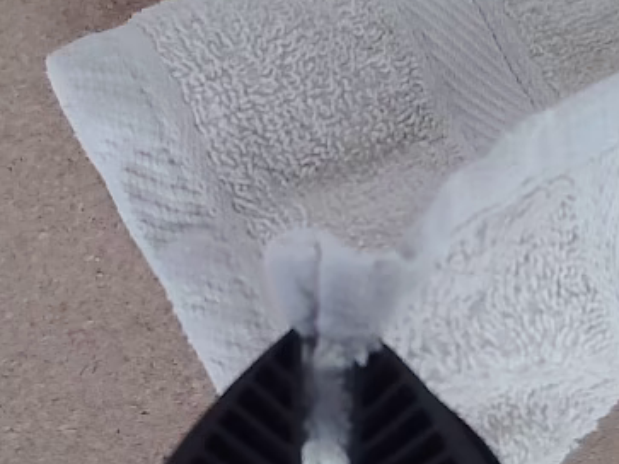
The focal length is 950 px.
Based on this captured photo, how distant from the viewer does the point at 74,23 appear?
8.40 inches

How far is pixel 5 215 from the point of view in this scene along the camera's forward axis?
211mm

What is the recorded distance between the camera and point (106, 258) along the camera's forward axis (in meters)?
0.213

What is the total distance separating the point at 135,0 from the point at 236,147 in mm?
58

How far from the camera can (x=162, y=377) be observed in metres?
0.214

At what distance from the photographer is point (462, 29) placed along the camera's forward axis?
0.192m

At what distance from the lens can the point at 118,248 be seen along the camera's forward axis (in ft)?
0.701

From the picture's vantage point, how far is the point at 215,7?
185mm

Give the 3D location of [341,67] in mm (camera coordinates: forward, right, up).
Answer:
(186, 6, 33)

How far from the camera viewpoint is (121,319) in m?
0.213

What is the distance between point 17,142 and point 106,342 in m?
0.051

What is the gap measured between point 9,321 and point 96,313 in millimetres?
21

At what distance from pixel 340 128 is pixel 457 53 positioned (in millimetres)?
30

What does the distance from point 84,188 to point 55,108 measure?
0.067 ft

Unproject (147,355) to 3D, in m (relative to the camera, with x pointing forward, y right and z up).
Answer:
(0.214, -0.037, -0.028)

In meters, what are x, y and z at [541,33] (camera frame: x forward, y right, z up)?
(0.194, 0.050, 0.043)

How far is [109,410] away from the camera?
8.36 inches

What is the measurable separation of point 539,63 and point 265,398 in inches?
4.25
